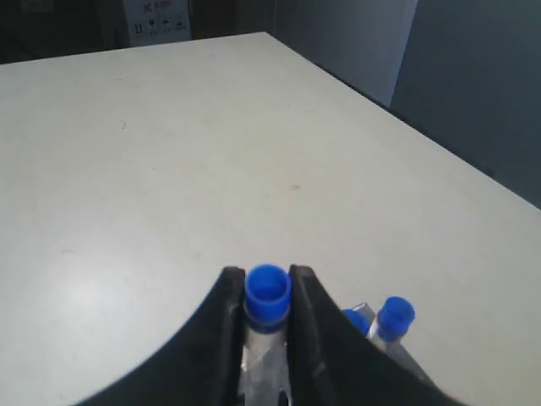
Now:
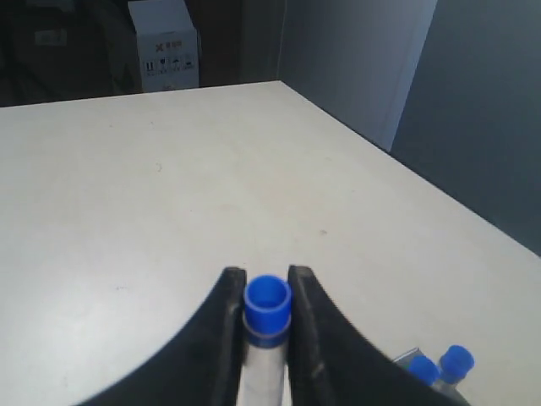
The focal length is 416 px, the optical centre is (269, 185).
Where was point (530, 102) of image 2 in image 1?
[535, 41]
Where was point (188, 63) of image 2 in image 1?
[179, 23]
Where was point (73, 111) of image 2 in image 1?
[38, 71]
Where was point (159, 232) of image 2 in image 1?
[118, 192]
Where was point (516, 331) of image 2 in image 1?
[501, 284]
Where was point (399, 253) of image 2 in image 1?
[378, 205]
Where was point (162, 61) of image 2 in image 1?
[151, 22]
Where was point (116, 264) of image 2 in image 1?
[68, 226]
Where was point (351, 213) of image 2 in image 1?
[329, 166]
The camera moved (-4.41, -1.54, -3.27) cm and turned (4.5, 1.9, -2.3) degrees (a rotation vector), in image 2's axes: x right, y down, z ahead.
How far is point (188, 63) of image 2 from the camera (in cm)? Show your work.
In image 1: (179, 23)
Lens distortion: small
With the camera's turn undone = (179, 23) rotated by (-4.5, -1.9, 2.3) degrees = (173, 55)
Disparity in x = 173 − 188 = -15 px
Pixels from centre = 173 − 269 = -96 px
Depth = (focal length × move right − pixels from centre × move ahead) / disparity = (416 × (-4.41) − (-96) × (-3.27)) / (-15) = (-1834.56 − 313.92) / (-15) = -2148.48 / (-15) = 143.2 cm
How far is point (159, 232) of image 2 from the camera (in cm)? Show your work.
In image 1: (118, 192)
Lens distortion: small
With the camera's turn undone = (118, 192) rotated by (-4.5, -1.9, 2.3) degrees = (101, 219)
Disparity in x = 101 − 159 = -58 px
Pixels from centre = 101 − 269 = -168 px
Depth = (focal length × move right − pixels from centre × move ahead) / disparity = (416 × (-4.41) − (-168) × (-3.27)) / (-58) = (-1834.56 − 549.36) / (-58) = -2383.92 / (-58) = 41.1 cm
